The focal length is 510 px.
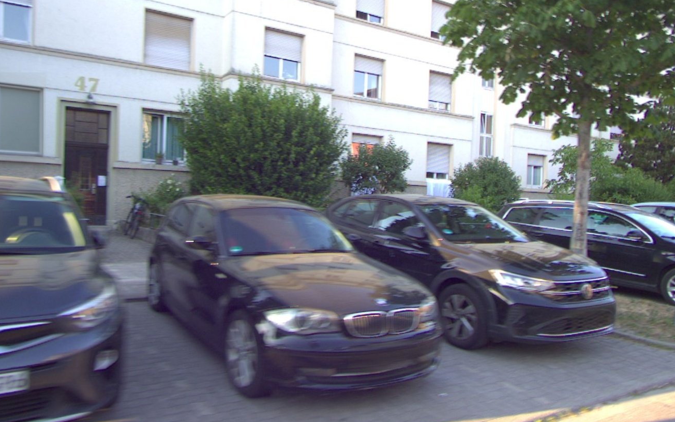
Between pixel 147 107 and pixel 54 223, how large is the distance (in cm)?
1221

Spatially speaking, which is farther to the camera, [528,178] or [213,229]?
[528,178]

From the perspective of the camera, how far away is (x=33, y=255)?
3.15 m

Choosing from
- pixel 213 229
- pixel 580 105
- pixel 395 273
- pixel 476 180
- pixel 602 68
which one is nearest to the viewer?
pixel 395 273

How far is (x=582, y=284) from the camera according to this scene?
5.24 meters

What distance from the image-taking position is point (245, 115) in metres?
13.3

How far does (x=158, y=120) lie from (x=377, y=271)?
1421cm

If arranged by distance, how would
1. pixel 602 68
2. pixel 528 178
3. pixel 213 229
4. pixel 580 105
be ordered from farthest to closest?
1. pixel 528 178
2. pixel 580 105
3. pixel 602 68
4. pixel 213 229

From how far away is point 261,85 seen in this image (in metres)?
13.0

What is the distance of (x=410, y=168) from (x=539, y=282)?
1752cm

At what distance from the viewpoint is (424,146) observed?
75.6 ft

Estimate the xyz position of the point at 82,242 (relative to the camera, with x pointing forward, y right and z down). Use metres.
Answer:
(3.72, -1.96, 0.23)

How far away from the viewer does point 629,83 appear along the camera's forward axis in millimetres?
7853

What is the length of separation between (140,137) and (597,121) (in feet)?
43.1

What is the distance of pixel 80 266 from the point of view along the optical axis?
3175 mm

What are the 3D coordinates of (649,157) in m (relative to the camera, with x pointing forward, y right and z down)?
(29.42, 16.70, -2.78)

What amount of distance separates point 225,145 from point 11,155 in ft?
20.3

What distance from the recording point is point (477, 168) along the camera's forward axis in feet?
69.0

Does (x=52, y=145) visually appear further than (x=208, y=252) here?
Yes

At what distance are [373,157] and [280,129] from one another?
18.2 ft

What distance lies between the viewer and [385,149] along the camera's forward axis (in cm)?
1832

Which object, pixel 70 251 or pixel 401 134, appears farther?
pixel 401 134

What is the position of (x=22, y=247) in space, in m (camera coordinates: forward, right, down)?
(3.32, -2.17, 0.25)
